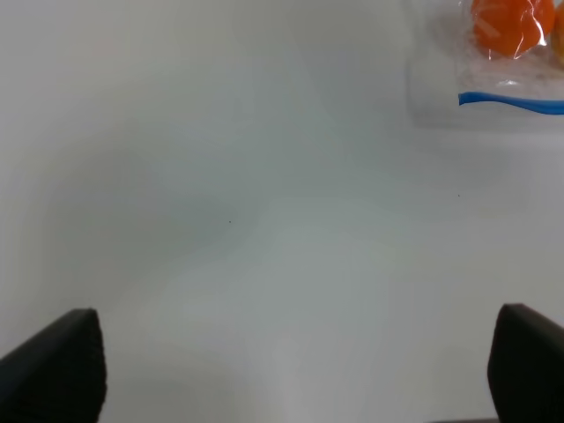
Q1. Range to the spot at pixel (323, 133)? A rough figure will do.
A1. ~50 cm.

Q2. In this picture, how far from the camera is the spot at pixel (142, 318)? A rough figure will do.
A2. ~40 cm.

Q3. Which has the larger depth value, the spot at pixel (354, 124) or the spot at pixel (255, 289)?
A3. The spot at pixel (354, 124).

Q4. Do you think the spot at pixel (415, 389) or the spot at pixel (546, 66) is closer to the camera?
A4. The spot at pixel (415, 389).

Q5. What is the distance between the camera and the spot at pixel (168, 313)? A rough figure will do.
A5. ~41 cm.

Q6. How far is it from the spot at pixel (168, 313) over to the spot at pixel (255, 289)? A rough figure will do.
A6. ~7 cm.

